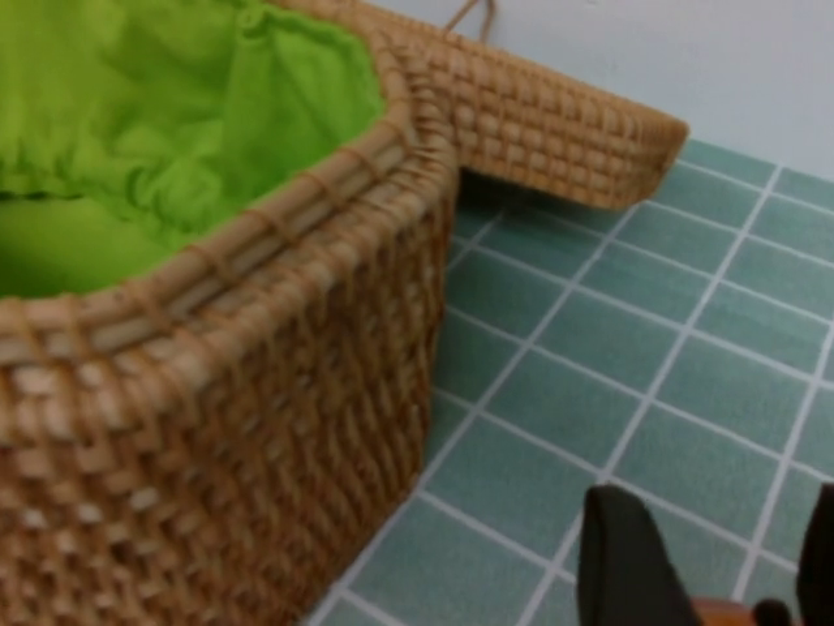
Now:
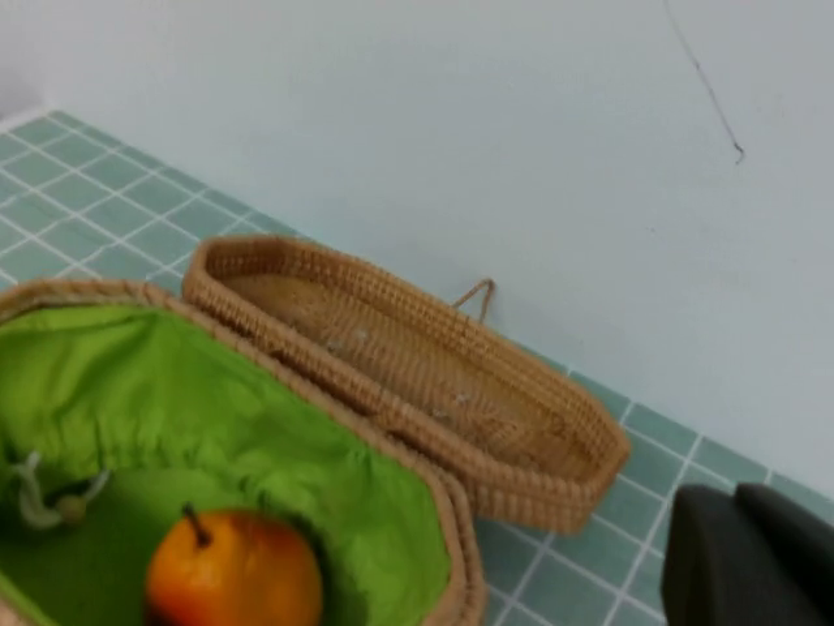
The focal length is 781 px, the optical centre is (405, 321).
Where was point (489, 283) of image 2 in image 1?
[487, 1]
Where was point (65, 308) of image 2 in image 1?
out of view
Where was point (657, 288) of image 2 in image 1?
out of view
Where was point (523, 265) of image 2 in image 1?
out of view
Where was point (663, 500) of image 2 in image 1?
[738, 226]
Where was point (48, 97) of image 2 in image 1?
out of view
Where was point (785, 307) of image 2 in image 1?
out of view
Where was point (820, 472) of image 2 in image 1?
out of view
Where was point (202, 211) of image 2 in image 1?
out of view
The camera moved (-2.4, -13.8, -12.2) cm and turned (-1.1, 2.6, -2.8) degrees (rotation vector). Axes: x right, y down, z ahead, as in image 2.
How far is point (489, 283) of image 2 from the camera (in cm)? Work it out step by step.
In image 1: (487, 1)
Lens distortion: small
Corrected for the turn = (487, 1) rotated by (1.1, -2.6, 2.8) degrees = (468, -12)
Disparity in y = -12 - 283 = -295 px
Pixels from centre = -12 - 321 = -333 px
Depth = (focal length * move down - pixels from centre * move ahead) / disparity = (781 * (-13.8) - (-333) * (-12.2)) / (-295) = (-10777.8 - 4062.6) / (-295) = -14840.4 / (-295) = 50.3 cm
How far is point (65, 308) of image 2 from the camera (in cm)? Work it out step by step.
In image 1: out of view, so can't triangulate
Depth: about 36.1 cm
